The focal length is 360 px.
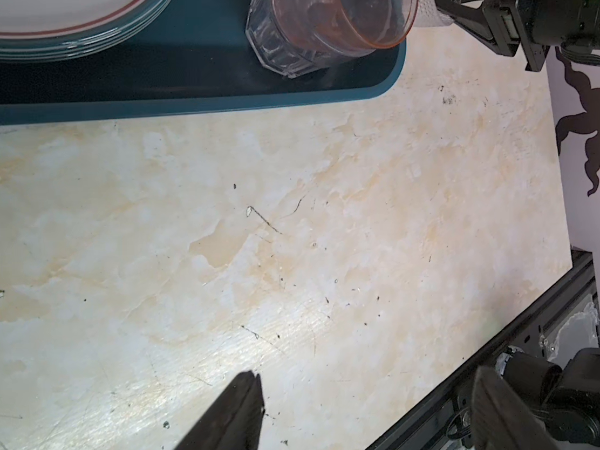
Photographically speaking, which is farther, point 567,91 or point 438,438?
point 567,91

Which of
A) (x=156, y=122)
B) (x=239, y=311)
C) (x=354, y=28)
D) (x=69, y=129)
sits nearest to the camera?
(x=354, y=28)

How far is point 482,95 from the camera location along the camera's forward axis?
0.427 m

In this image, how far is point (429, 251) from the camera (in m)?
0.392

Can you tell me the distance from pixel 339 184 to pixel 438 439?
0.294 metres

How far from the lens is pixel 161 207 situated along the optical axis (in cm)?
26.7

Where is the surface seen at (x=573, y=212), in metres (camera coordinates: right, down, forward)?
(0.511, -0.021, 0.602)

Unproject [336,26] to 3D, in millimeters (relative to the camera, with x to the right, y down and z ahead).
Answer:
(21, -106, 195)

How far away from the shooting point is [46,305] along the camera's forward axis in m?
0.244

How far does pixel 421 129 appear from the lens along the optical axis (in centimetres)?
37.9

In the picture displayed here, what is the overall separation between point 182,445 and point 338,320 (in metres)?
0.272

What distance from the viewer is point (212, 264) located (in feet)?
0.935

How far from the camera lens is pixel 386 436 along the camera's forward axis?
0.372 m

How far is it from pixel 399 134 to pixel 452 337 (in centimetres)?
23.2

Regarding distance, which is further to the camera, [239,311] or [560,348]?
[560,348]

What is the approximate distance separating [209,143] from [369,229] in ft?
0.539

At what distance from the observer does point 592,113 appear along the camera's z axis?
52.4 cm

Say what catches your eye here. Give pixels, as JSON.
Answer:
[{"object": "dark teal plastic bin", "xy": [175, 94]}]
